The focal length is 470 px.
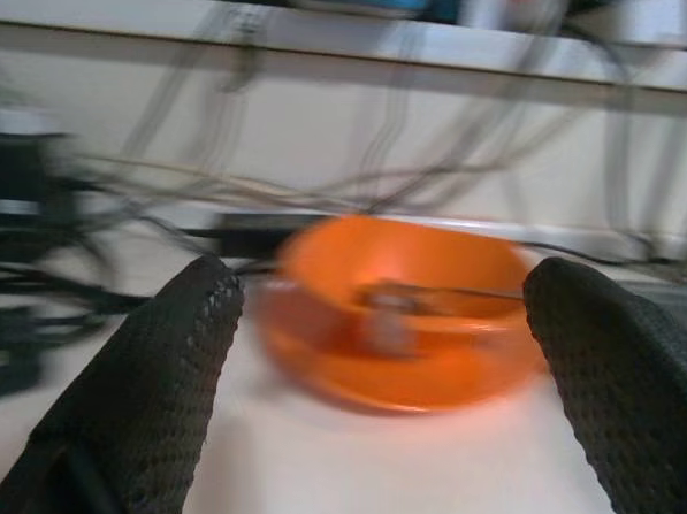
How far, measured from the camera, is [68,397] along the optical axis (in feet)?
0.20

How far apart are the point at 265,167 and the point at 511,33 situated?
29.0 cm

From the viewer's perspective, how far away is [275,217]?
0.50 m

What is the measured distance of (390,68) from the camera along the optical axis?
1.602 ft

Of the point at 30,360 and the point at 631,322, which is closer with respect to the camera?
the point at 631,322

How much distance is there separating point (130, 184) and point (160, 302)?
482mm

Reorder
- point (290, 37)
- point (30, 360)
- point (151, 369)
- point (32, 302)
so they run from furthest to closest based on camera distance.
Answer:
point (290, 37), point (32, 302), point (30, 360), point (151, 369)

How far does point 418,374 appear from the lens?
313 millimetres

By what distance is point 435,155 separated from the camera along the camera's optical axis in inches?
20.61

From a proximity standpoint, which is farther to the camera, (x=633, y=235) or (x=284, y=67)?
(x=633, y=235)

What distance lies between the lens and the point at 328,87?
0.49 m

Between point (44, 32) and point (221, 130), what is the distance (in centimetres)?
19.7

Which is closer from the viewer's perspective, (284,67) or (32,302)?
(32,302)

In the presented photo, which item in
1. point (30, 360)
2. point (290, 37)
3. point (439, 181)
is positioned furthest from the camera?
point (439, 181)

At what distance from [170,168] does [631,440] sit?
1.683 feet

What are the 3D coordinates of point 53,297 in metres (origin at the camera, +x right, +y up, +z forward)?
(-0.228, -0.032, 0.362)

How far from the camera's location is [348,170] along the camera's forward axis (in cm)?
52.5

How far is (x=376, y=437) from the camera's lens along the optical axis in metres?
0.27

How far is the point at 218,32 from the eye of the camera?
1.461 feet

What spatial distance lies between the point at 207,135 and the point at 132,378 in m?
0.48

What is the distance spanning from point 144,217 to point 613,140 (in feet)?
1.75

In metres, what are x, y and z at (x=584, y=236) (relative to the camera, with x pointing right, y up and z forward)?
(0.295, 0.025, 0.565)

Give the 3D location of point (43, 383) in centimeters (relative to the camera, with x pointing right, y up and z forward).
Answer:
(-18.1, -7.6, 27.9)
